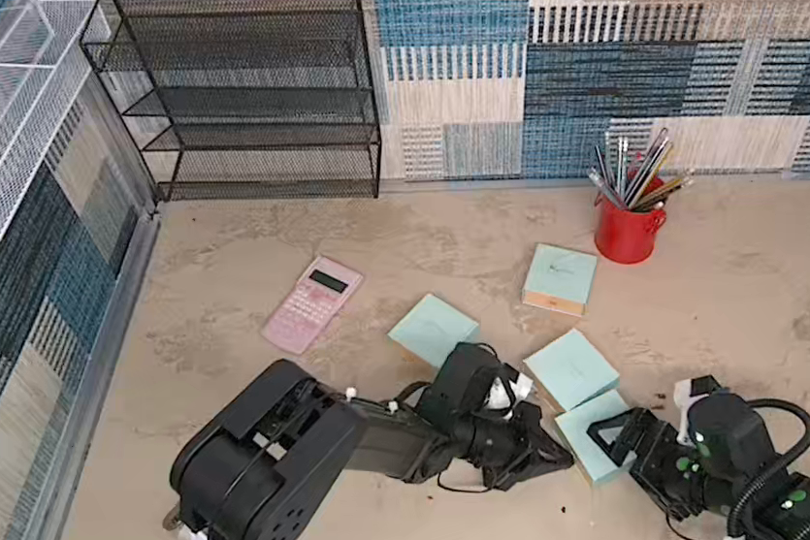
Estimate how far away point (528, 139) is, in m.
1.213
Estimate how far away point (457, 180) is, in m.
1.266
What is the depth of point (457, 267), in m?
1.125
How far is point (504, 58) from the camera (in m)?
1.093
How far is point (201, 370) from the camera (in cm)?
101.5
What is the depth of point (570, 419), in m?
0.925
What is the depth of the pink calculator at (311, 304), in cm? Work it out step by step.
Endpoints: (279, 347), (343, 262)
True size ≈ 15.8 cm
Size in the image = √((343 − 279)² + (347 − 262)²) = 106 px
Focal length ≈ 740 px
Distance from the camera = focal length × true size ÷ size in the image = 740 × 15.8 ÷ 106 = 110.3 cm
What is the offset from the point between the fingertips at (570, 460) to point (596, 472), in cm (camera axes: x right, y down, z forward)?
2.6, 0.5, -3.1
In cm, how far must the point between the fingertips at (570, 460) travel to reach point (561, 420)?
5.0
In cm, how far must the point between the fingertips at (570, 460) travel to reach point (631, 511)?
9.7
